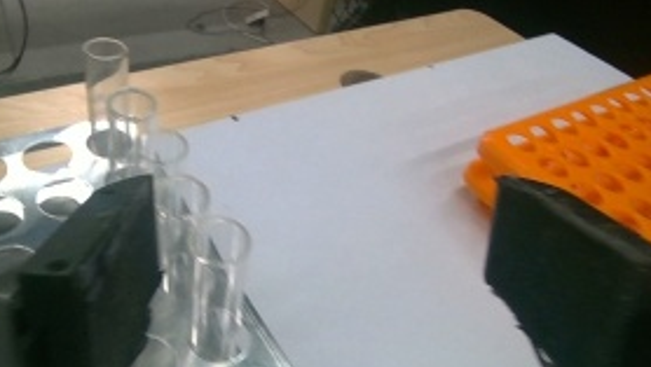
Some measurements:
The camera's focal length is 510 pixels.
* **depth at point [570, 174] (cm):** 29.5
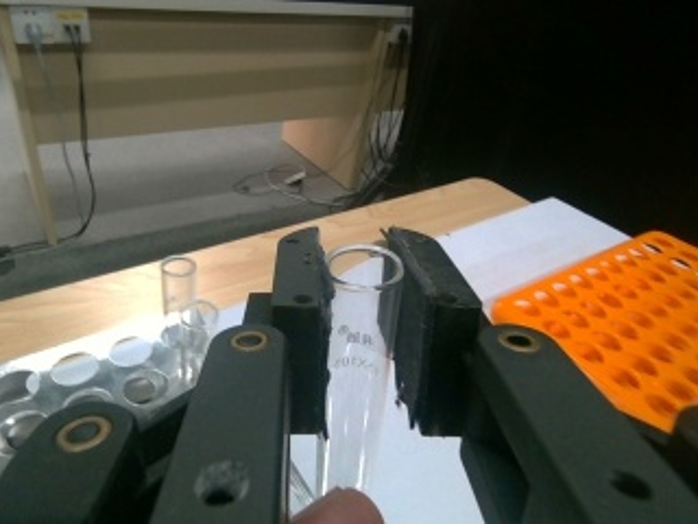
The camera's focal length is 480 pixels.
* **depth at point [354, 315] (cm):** 9.3
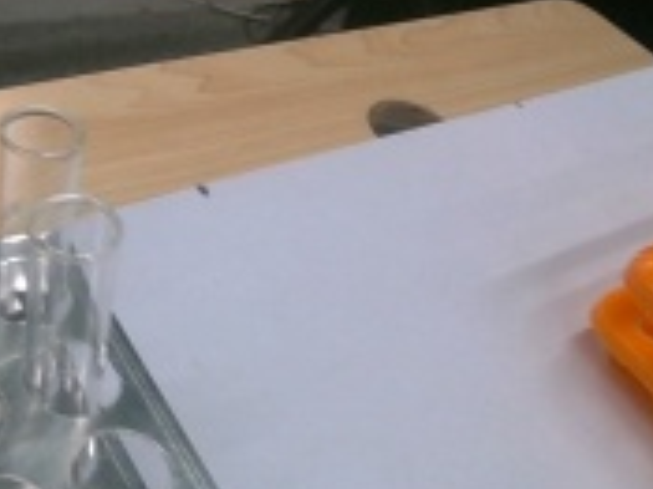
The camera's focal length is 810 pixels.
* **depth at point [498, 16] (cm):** 55.8
